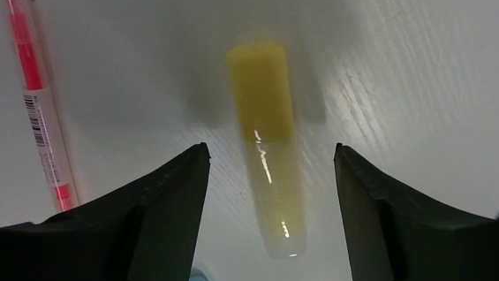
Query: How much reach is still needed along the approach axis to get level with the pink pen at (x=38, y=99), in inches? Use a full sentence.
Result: Counting only the direction the gripper points, the pink pen at (x=38, y=99) is ahead of the jaw tips by 0.6 in.
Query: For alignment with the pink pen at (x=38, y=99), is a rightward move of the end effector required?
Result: No
